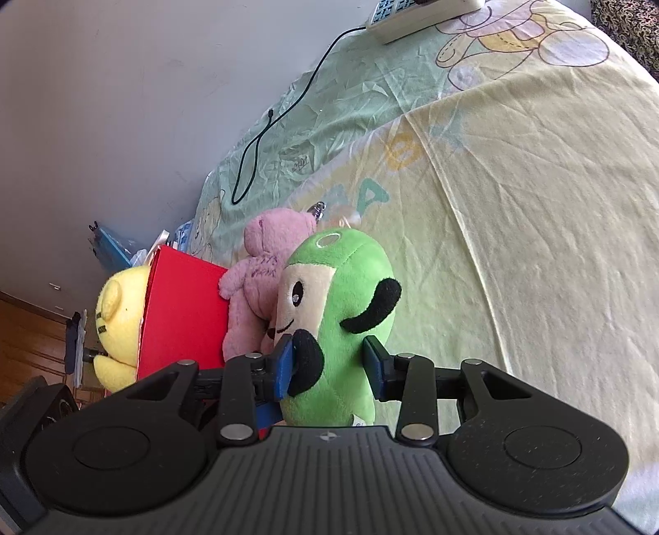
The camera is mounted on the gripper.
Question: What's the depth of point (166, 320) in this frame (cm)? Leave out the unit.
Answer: 23.2

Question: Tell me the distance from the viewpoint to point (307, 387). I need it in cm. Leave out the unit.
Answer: 12.7

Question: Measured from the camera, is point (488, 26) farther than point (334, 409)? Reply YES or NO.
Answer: YES

